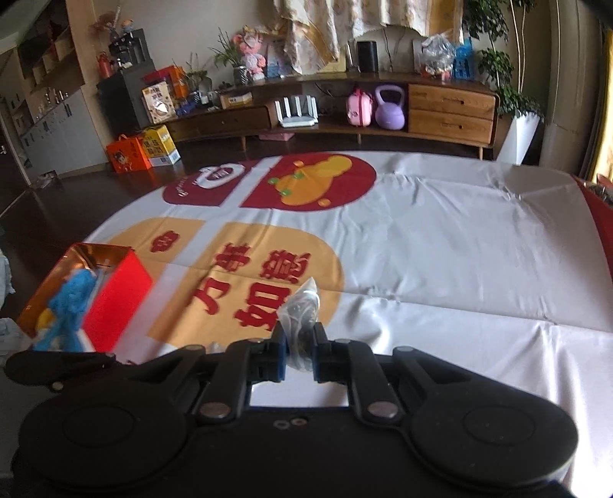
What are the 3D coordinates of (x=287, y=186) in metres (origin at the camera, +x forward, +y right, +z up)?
(0.501, -0.023, 0.135)

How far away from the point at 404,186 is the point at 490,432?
460mm

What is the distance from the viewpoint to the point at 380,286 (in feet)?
1.035

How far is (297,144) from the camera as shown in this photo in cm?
181.8

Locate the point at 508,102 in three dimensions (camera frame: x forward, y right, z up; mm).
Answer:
(1041, 1114, 850)

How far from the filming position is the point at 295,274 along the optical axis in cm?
34.8

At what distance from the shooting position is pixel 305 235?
39.7 centimetres

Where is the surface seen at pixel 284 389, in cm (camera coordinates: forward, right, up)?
(23.4, -1.4, -11.2)

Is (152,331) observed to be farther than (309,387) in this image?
Yes

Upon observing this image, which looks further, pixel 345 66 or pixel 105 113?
pixel 105 113

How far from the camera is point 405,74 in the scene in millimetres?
1342

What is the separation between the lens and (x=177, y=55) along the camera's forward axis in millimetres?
1721

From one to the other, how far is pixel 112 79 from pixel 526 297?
8.978ft

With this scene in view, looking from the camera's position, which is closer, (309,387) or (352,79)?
(309,387)

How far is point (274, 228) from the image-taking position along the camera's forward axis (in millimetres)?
417

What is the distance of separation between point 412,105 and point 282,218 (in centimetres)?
133.2

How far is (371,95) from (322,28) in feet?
1.732

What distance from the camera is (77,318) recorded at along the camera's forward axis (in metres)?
0.232

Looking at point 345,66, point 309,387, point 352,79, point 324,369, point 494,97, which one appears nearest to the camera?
point 324,369

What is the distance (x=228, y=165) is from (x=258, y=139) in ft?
5.153

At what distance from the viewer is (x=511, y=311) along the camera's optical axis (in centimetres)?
25.6

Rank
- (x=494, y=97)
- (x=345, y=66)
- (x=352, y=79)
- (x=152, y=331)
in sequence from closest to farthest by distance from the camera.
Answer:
(x=152, y=331), (x=494, y=97), (x=352, y=79), (x=345, y=66)

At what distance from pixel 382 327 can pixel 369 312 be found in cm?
2.2
